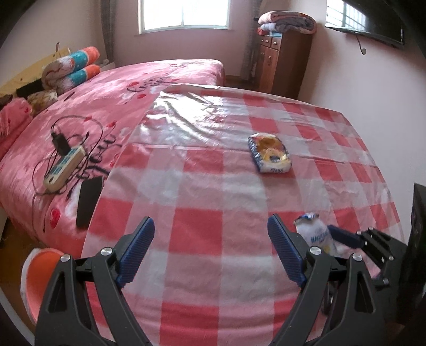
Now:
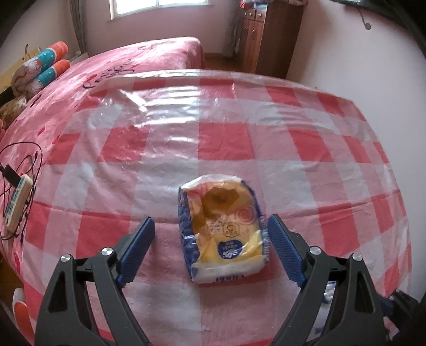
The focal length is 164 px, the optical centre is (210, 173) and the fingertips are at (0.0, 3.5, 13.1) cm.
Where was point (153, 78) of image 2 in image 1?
[214, 90]
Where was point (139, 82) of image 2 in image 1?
[205, 91]
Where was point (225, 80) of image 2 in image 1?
[258, 96]
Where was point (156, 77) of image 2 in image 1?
[216, 90]
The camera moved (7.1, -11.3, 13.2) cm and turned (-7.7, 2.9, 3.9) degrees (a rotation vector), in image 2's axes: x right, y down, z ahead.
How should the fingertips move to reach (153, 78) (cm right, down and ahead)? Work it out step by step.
Same point in image 1: (214, 90)
Lens distortion: too large to triangulate
Estimated depth: about 23.3 cm
Right of the camera: about -9.8 cm
Down from the camera: about -16.3 cm
From the fingertips = (right, down, depth) - fingertips = (-9.8, -16.3, 23.3) - (0.0, 3.5, 13.1) = (-9.8, -19.8, 10.2) cm
Would closing now pinch that exact spot? no
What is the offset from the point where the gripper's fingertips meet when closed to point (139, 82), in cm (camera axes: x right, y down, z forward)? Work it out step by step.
Same point in image 1: (205, 91)
Lens distortion: too large to triangulate
Estimated depth: about 23.0 cm
Right of the camera: about -12.3 cm
Down from the camera: about -15.8 cm
From the fingertips = (right, down, depth) - fingertips = (-12.3, -15.8, 23.0) - (0.0, 3.5, 13.1) = (-12.3, -19.3, 9.9) cm
Would closing now pinch that exact spot? no
